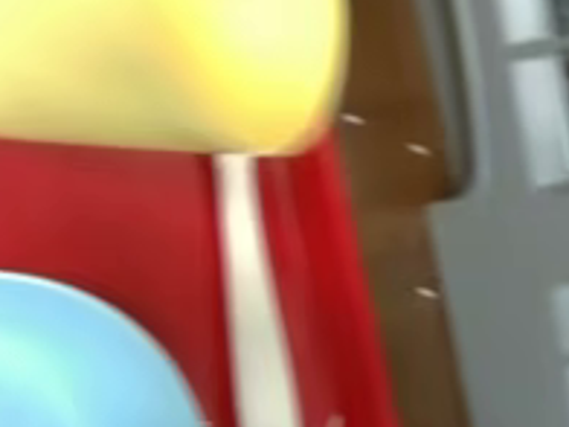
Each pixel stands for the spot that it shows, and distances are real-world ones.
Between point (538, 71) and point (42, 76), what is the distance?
175 millimetres

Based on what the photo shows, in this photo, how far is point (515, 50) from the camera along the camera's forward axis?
32.9cm

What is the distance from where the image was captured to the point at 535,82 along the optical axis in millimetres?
327

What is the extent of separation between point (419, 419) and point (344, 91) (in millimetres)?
130

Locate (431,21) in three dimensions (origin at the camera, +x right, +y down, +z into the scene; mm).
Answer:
(59, -76, 375)

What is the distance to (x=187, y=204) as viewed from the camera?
309 millimetres

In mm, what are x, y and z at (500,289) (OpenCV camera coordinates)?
(84, 29, 355)

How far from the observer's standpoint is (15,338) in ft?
0.831

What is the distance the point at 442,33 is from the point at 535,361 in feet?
0.432

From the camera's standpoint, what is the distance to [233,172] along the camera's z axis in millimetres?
315

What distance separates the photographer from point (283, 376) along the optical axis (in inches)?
12.57

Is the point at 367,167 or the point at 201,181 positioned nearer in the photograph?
the point at 201,181

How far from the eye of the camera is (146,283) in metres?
0.299

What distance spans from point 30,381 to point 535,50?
7.69 inches

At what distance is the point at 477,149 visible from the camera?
348 mm

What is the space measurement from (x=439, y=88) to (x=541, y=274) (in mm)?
89

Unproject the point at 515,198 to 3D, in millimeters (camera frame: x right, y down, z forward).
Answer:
(86, -6, 341)

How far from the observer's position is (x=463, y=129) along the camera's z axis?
0.360 metres

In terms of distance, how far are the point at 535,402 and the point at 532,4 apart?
15.0cm
